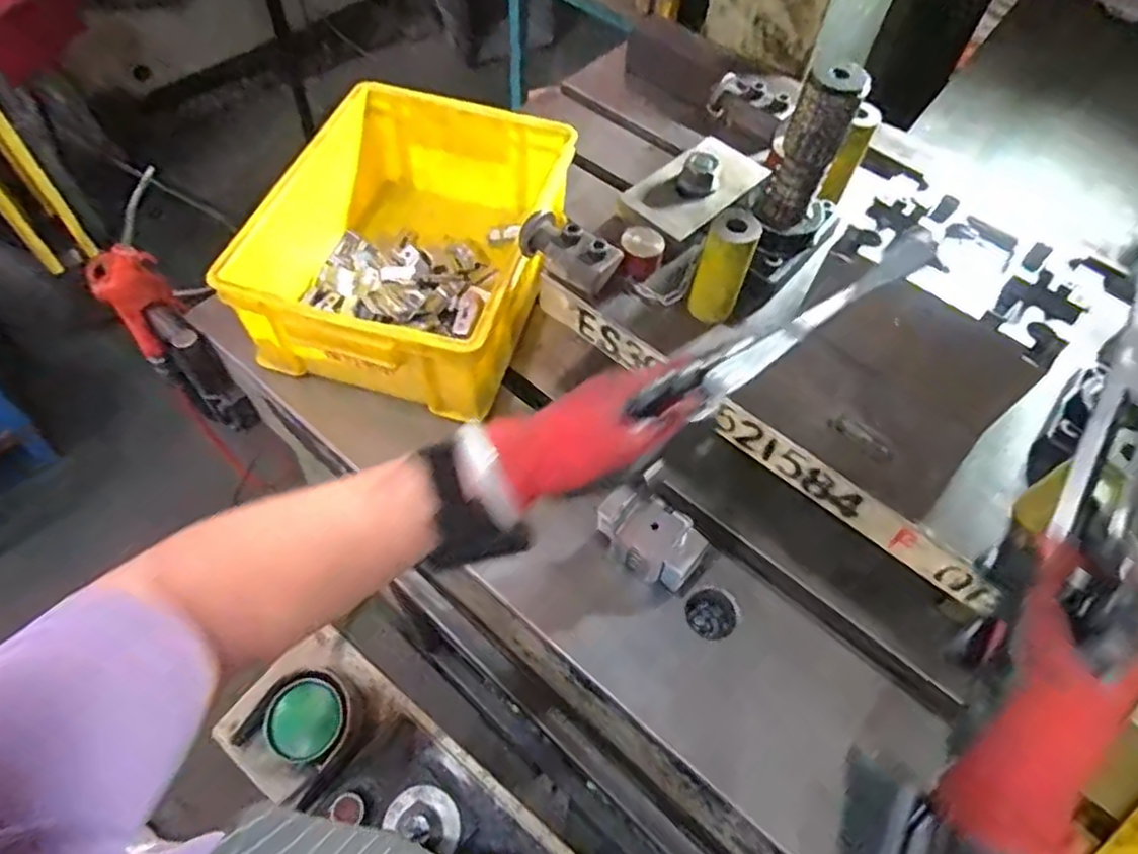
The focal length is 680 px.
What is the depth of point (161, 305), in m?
0.728
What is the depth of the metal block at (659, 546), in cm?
59.5
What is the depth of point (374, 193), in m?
0.667
